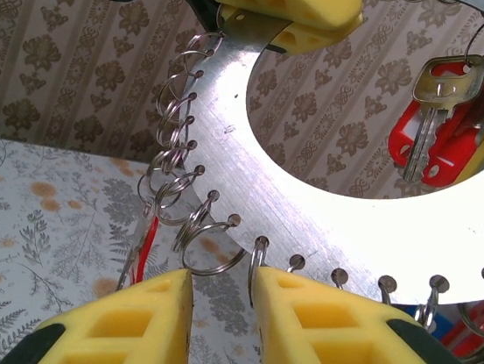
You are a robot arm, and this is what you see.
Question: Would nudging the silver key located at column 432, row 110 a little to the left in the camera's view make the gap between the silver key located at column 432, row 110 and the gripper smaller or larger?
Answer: Smaller.

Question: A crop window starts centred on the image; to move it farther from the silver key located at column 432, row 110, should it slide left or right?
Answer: Left.

